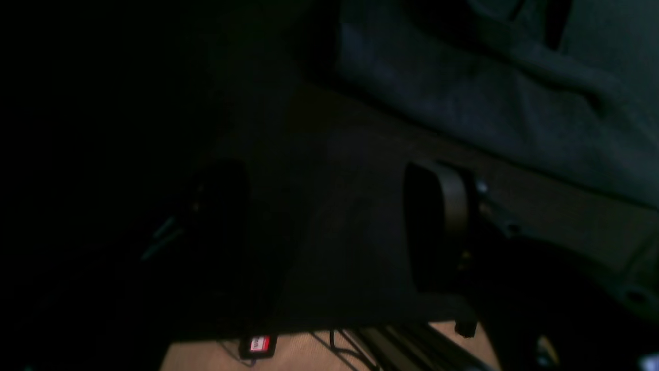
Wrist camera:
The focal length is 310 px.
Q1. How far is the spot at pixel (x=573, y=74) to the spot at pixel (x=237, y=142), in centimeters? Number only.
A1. 25.6

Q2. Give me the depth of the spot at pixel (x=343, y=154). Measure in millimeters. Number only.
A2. 163

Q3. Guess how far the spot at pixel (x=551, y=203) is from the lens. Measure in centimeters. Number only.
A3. 25.8

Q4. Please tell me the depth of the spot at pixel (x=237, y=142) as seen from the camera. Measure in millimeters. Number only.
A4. 138

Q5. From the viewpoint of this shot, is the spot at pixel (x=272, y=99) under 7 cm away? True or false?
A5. False

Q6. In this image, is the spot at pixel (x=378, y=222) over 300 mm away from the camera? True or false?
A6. False

